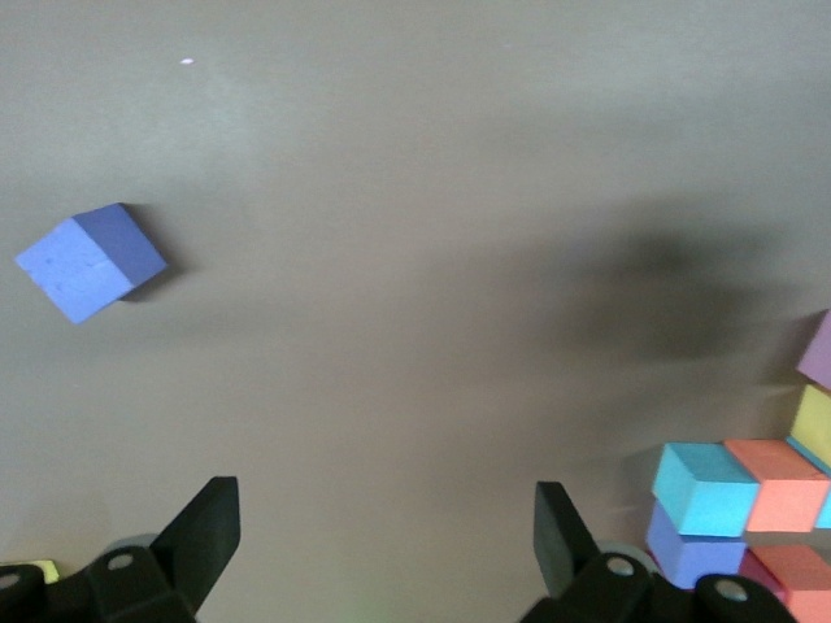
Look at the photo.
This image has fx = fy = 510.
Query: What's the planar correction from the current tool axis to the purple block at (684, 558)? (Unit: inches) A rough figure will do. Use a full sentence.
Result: The in-plane displacement from the gripper axis to the purple block at (684, 558) amounts to 10 inches right and 8 inches down.
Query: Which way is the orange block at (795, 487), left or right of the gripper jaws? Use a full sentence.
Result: In the photo, the orange block at (795, 487) is found to the right of the gripper.
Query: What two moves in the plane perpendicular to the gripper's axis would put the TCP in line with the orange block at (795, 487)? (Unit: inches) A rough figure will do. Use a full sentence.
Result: The sideways and vertical offset from the gripper's axis to the orange block at (795, 487) is 13 inches right and 4 inches down.
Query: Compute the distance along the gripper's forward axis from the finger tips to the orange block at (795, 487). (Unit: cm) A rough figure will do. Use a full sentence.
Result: Projected onto the approach axis, the distance from the fingertips to the orange block at (795, 487) comes to 27 centimetres.
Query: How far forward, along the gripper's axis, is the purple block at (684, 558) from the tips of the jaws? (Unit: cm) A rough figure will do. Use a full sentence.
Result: In the gripper's forward direction, the gap from the tips to the purple block at (684, 558) measures 29 centimetres.
